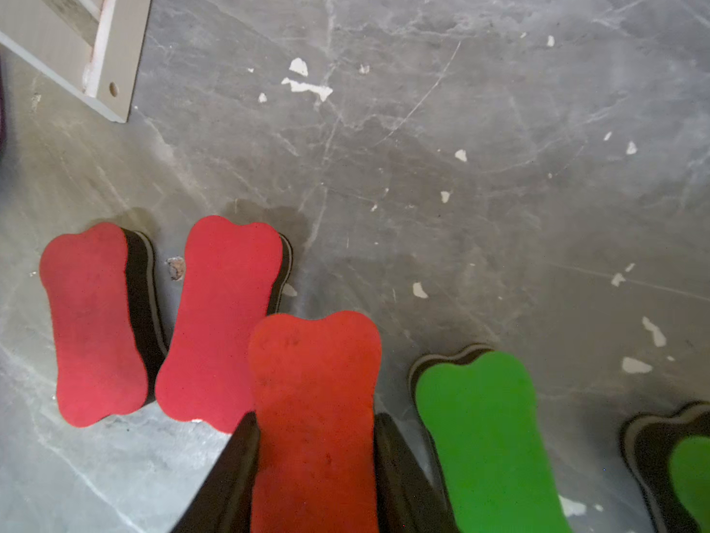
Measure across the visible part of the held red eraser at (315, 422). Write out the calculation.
True size ≈ 3.1 cm
Edges: (257, 422), (374, 422)
Size in the image = 374 - 257 = 117 px
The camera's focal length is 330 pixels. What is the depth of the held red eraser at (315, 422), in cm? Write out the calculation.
Depth = focal length × true size / size in the image = 330 × 3.1 / 117 = 8.7 cm
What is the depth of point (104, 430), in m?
0.14
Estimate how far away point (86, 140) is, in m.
0.16
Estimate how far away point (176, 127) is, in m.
0.15
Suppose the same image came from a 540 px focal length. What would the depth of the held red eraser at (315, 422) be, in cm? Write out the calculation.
Depth = focal length × true size / size in the image = 540 × 3.1 / 117 = 14.3 cm
